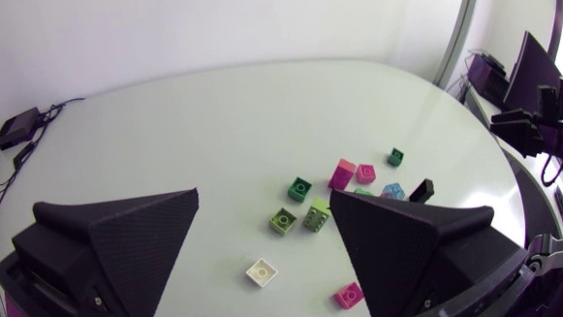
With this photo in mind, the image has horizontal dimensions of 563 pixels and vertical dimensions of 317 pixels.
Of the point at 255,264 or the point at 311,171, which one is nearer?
the point at 255,264

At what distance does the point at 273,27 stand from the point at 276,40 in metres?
0.047

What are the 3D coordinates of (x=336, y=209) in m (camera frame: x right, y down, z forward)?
(0.029, 0.027, 0.111)

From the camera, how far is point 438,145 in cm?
52.1

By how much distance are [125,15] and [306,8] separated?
554 millimetres

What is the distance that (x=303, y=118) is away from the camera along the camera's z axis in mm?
520

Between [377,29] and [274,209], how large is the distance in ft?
2.696

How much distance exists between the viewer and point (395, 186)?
0.367 meters

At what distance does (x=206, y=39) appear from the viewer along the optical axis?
55.4 cm

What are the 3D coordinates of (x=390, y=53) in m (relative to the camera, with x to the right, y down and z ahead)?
(0.519, -0.469, 0.854)

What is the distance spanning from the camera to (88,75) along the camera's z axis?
0.450 m

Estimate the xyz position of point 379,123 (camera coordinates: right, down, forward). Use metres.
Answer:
(0.264, -0.088, 0.546)

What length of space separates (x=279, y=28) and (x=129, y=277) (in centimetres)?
72.1

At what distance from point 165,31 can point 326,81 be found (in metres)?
0.511

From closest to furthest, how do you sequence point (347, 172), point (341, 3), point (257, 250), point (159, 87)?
point (257, 250) → point (347, 172) → point (159, 87) → point (341, 3)

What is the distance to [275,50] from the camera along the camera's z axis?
2.200ft

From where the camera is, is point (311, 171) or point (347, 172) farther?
point (311, 171)

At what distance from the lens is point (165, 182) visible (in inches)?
14.27

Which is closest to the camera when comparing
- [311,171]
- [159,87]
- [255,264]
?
[255,264]

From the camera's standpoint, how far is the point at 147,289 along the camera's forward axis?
61 mm

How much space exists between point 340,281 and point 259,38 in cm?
66.8

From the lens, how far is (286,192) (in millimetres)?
385

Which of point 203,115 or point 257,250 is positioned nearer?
point 257,250
